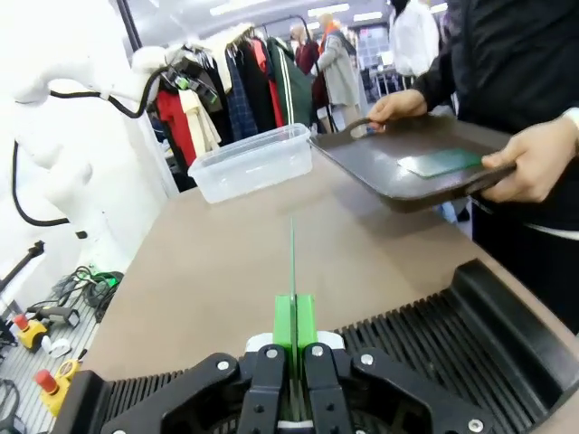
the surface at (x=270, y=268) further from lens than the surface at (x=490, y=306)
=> Yep
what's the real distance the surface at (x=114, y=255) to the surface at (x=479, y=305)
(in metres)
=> Somewhere around 0.983 m.
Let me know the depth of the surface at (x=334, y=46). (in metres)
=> 2.871 m.
